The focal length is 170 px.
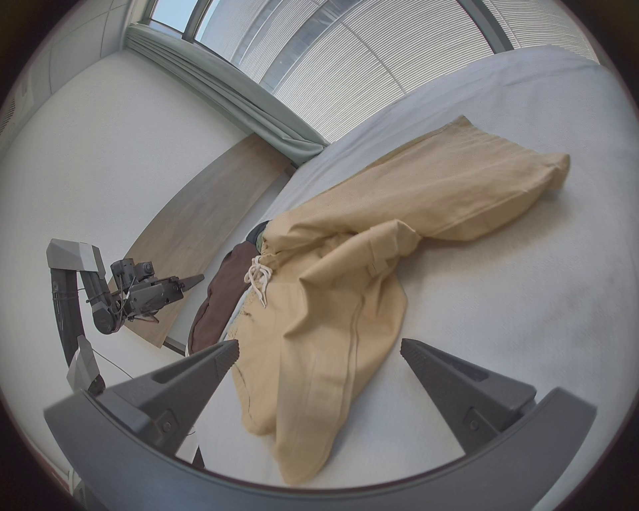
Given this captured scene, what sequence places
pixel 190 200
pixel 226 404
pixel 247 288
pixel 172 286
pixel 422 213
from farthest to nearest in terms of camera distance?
1. pixel 190 200
2. pixel 247 288
3. pixel 172 286
4. pixel 226 404
5. pixel 422 213

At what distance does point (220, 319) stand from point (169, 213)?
30.23 inches

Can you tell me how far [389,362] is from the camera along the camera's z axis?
0.314 ft

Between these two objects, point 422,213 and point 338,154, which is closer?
point 422,213

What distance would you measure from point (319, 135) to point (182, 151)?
92.2cm

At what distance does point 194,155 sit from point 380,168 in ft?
3.94

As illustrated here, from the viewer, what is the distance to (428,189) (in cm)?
10.7

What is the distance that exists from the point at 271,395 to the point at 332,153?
0.86 m

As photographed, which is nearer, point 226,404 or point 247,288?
point 226,404

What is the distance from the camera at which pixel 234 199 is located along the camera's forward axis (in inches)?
37.93

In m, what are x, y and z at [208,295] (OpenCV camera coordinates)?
(-0.342, 0.122, 0.472)

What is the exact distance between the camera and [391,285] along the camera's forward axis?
12.8 centimetres

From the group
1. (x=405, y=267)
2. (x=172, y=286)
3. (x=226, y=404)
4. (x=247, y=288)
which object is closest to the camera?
(x=405, y=267)

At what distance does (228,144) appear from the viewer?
1.01m

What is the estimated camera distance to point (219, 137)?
0.97 metres

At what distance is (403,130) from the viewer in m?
0.32

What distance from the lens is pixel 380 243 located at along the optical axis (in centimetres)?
8.4

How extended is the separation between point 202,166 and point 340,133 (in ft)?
3.12

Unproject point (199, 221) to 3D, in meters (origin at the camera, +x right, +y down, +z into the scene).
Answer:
(-0.650, -0.188, 0.815)

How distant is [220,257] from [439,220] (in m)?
0.99

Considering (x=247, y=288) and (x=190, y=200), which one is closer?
(x=247, y=288)

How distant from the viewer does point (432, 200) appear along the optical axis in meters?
0.10

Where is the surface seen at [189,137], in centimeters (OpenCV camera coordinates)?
(-86.4, -79.4, 84.0)
